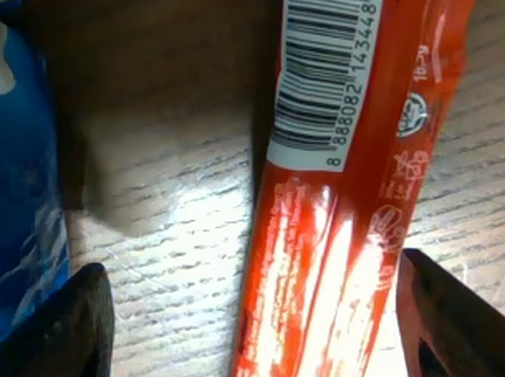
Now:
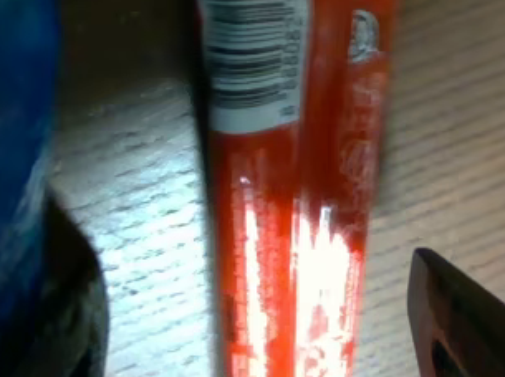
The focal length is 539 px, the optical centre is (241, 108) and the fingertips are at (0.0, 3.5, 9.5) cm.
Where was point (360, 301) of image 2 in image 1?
[367, 359]
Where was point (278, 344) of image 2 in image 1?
[282, 370]
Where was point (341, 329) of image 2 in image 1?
out of view
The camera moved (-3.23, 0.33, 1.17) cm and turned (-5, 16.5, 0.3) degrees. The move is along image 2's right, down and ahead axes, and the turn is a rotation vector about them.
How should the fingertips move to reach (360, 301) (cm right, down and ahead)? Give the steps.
Match in image 1: (367, 359)
Lens distortion: small
With the camera's turn undone = (367, 359) rotated by (5, -16.5, -0.3) degrees = (209, 298)
Parallax in x = 209 - 360 = -151 px
Pixels from centre = 209 - 241 = -32 px
Depth = (focal length * move right - pixels from centre * move ahead) / parallax = (539 * (-3.23) - (-32) * 1.17) / (-151) = (-1740.97 - (-37.44)) / (-151) = -1703.53 / (-151) = 11.3 cm
Right of the camera = (x - centre x) * depth / focal length = (360 - 241) * 11.3 / 539 = 2.5 cm
Down from the camera = (y - centre y) * depth / focal length = (301 - 108) * 11.3 / 539 = 4.0 cm
From the fingertips = (right, down, depth) - fingertips = (2.5, 4.0, 11.3) - (0.0, 3.5, 9.5) = (2.5, 0.5, 1.8) cm
Between the fingers? maybe
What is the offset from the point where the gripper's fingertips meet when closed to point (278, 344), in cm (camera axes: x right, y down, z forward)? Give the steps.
Match in image 1: (282, 370)
Lens distortion: small
With the camera's turn undone = (282, 370) rotated by (5, -16.5, -0.3) degrees = (128, 318)
Parallax in x = 128 - 278 = -150 px
Pixels from centre = 128 - 241 = -113 px
Depth = (focal length * move right - pixels from centre * move ahead) / parallax = (539 * (-3.23) - (-113) * 1.17) / (-150) = (-1740.97 - (-132.21)) / (-150) = -1608.76 / (-150) = 10.7 cm
Right of the camera = (x - centre x) * depth / focal length = (278 - 241) * 10.7 / 539 = 0.7 cm
Down from the camera = (y - centre y) * depth / focal length = (344 - 108) * 10.7 / 539 = 4.7 cm
From the fingertips = (right, down, depth) - fingertips = (0.7, 4.7, 10.7) - (0.0, 3.5, 9.5) = (0.7, 1.2, 1.2) cm
Between the fingers? maybe
